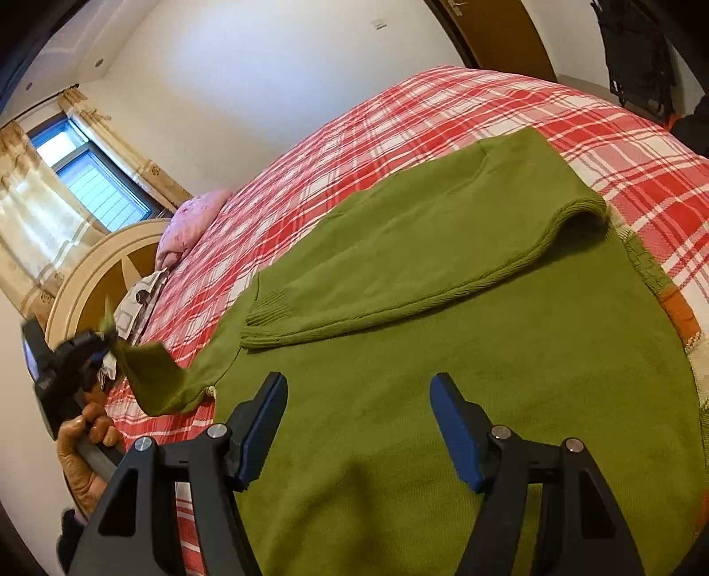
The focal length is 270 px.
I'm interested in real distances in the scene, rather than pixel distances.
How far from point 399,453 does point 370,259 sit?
0.559 feet

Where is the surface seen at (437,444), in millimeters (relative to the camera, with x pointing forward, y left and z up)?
(137, -46, -79)

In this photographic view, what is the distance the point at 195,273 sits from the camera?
0.748 m

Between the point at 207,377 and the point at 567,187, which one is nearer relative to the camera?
the point at 567,187

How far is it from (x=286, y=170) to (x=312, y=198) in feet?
1.704

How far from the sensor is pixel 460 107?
1.286ft

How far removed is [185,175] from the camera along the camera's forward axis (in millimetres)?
1834

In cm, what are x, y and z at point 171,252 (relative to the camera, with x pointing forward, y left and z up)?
(118.8, 99.2, 28.7)

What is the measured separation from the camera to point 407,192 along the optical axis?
278 millimetres

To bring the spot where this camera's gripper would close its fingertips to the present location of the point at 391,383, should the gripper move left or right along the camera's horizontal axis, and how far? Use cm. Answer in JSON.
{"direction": "right", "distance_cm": 2.1}

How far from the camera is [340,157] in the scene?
1.825ft

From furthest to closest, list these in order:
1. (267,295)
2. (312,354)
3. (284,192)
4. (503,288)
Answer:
(284,192) > (267,295) > (312,354) > (503,288)

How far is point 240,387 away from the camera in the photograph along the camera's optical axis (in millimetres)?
261

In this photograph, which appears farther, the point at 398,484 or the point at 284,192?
the point at 284,192

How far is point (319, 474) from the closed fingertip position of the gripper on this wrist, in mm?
91

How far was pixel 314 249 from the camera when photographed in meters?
0.326

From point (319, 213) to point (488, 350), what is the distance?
0.363 meters

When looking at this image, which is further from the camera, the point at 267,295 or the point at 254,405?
the point at 267,295

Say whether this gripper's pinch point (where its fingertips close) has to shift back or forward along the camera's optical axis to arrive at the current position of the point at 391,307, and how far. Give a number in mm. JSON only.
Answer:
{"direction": "forward", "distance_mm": 77}

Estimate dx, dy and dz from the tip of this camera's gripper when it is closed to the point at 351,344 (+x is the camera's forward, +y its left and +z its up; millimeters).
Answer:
(89, 6, 6)

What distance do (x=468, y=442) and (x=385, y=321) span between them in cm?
14.5

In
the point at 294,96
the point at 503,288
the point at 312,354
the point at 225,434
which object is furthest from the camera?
the point at 294,96

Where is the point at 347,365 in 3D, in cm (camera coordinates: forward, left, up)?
(20.8, 0.8, -4.6)

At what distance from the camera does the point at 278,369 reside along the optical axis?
0.250 metres

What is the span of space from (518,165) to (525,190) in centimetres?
4.1

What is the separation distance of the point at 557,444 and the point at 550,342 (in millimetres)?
60

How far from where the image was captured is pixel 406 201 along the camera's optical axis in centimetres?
27.3
